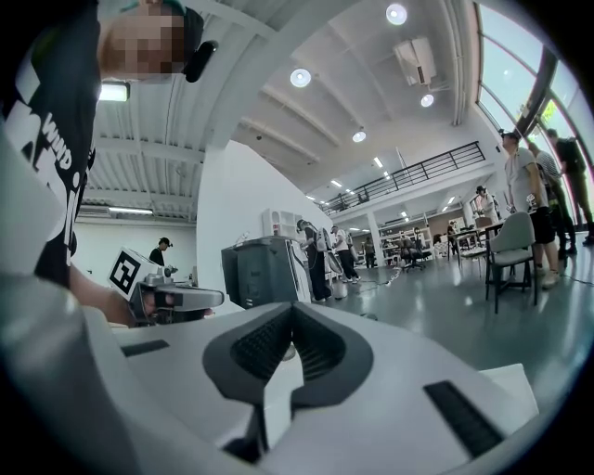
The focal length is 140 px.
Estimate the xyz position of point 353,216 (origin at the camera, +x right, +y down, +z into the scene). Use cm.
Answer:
(254.4, -76.2, 593.6)

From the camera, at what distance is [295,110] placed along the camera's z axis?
4.344 m

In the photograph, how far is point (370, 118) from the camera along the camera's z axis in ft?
14.661

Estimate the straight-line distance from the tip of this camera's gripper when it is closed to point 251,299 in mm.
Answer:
1322

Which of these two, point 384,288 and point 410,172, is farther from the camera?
point 410,172

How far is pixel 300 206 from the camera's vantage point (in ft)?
12.294

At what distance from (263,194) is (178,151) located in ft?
5.971

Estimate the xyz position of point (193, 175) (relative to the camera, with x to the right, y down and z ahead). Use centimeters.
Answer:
(-199.6, -113.5, 227.6)

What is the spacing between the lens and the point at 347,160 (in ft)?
19.968

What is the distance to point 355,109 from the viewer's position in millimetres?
4208

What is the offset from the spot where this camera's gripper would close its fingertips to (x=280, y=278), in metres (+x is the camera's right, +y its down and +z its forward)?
(-0.132, 0.366, 1.159)

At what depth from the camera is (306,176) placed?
767.9 centimetres

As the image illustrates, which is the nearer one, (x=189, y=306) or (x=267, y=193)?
(x=189, y=306)

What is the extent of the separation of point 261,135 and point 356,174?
17.363 feet

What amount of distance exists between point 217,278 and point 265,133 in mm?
5928

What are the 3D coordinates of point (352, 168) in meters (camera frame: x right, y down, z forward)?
(2.669, -3.095, 6.025)

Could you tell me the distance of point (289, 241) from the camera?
1481mm

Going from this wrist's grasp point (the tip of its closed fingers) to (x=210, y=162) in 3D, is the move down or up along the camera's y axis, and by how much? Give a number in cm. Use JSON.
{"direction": "up", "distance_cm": 92.9}

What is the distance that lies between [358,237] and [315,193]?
12.585ft

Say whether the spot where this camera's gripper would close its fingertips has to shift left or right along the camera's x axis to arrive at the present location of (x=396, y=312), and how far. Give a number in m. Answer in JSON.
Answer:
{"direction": "right", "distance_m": 1.151}

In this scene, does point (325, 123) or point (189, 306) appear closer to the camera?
point (189, 306)

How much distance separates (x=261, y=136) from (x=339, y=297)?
6090mm

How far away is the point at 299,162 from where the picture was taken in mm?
7070

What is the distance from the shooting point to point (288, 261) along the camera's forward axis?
1.384m

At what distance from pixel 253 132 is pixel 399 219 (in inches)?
300.48

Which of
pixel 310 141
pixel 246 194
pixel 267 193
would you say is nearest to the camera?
pixel 246 194

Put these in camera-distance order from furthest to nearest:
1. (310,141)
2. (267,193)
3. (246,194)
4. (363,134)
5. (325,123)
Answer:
(310,141)
(325,123)
(363,134)
(267,193)
(246,194)
